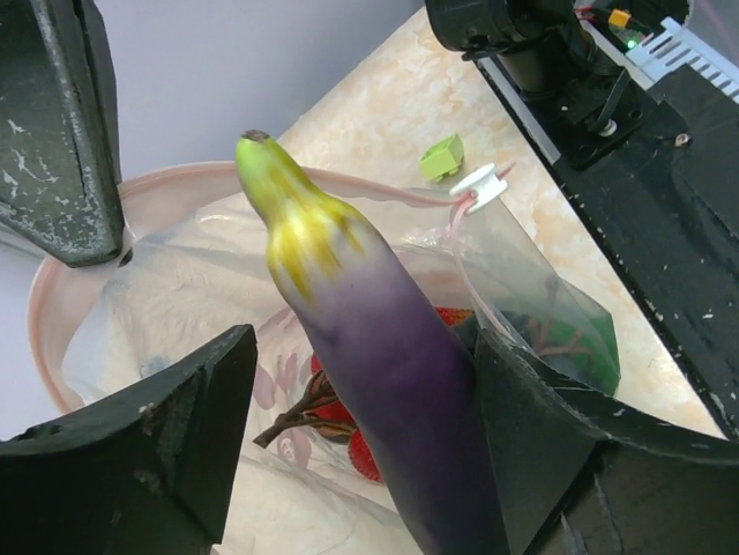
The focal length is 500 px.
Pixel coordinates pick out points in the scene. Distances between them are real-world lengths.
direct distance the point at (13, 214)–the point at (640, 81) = 417 mm
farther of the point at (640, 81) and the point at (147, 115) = the point at (147, 115)
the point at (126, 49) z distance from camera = 627 mm
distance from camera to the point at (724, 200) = 308 mm
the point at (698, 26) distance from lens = 369 mm
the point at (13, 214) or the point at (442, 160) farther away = the point at (442, 160)
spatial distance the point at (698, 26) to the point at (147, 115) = 652 mm
